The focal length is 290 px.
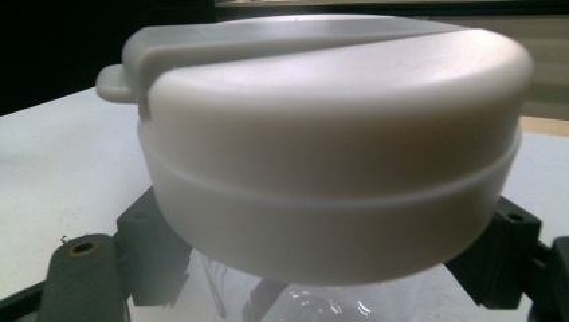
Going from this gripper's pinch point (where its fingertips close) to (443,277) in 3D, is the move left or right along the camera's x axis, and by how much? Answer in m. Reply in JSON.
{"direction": "right", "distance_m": 0.082}

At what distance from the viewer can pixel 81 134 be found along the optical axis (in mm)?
361

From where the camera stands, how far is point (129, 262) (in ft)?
0.22

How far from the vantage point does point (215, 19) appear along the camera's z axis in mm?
1301

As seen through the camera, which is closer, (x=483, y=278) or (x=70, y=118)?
(x=483, y=278)

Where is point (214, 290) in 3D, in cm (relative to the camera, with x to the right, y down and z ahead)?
(-4.0, 7.4, 16.6)

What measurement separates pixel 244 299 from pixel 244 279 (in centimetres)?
1.3

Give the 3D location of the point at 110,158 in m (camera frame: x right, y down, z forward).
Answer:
(-0.181, -0.002, 0.304)

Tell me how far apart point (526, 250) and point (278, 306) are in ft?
0.39

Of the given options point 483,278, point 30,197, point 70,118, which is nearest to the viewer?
point 483,278

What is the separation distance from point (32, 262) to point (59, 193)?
0.270ft

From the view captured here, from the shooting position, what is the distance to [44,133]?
0.37 meters

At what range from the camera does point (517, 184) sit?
0.23m

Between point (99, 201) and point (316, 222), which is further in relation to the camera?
point (99, 201)

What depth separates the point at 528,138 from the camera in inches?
11.36

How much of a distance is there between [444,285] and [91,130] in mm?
408

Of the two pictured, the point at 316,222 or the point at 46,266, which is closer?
the point at 316,222

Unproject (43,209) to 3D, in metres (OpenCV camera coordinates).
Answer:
(-0.198, 0.041, 0.238)

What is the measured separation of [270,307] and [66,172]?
25.8 centimetres

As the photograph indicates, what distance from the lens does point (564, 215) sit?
0.653ft

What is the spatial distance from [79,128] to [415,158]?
44.2 centimetres

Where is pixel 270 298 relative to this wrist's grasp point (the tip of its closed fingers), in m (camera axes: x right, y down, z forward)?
(-0.016, 0.067, 0.043)

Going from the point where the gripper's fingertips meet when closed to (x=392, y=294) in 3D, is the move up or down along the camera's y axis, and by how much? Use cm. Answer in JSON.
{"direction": "down", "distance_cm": 6.5}

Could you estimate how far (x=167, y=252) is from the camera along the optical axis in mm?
73

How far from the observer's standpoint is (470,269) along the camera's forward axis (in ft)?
0.26

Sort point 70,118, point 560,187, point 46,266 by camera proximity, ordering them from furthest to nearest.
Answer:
point 70,118 > point 560,187 > point 46,266

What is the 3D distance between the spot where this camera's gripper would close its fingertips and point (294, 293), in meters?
0.08
